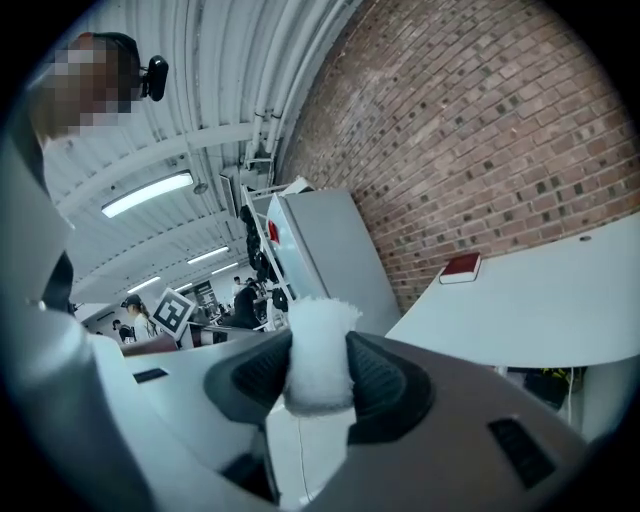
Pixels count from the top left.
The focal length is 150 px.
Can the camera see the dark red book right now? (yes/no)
yes
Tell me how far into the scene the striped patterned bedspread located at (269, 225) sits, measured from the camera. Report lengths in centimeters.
This photo doesn't show any striped patterned bedspread.
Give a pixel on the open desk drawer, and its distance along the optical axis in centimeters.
I can't see the open desk drawer here.
